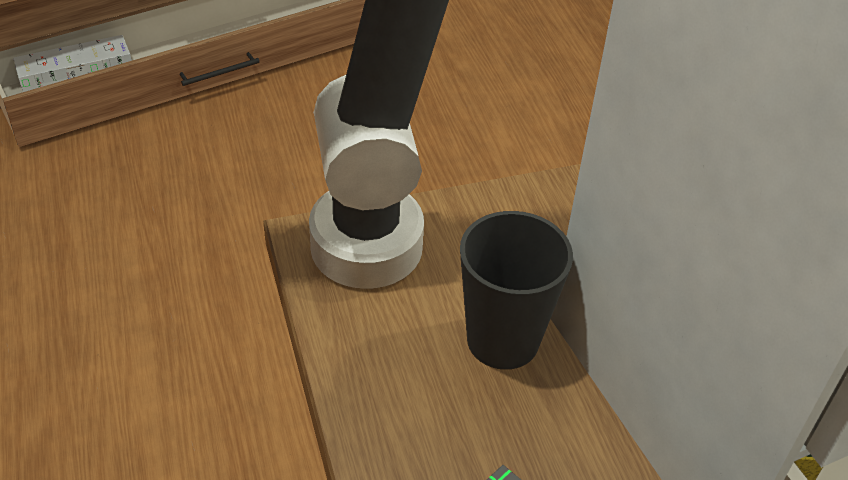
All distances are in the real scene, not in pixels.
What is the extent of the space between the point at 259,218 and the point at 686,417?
140.9 cm

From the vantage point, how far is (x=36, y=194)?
76.28 inches

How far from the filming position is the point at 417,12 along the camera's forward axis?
1.935 feet

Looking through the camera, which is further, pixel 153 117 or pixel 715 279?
pixel 153 117

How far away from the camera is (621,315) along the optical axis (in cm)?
62.5

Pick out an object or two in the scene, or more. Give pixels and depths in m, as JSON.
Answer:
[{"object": "cup", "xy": [513, 265], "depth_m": 0.692}]

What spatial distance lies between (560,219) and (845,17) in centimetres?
40.6

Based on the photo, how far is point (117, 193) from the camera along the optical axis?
6.389 feet

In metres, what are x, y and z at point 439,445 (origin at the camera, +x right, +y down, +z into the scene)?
(0.010, 0.128, 0.649)

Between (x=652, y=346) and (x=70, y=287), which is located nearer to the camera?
(x=652, y=346)

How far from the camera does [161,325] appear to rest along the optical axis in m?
1.738

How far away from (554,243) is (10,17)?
162.2 centimetres

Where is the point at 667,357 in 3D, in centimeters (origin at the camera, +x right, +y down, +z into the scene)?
(13.8, 6.6, 58.9)

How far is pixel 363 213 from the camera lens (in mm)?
699

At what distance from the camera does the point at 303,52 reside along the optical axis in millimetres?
2211

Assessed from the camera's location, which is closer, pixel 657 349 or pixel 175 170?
pixel 657 349

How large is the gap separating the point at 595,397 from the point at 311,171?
4.560 feet

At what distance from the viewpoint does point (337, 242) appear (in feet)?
2.351
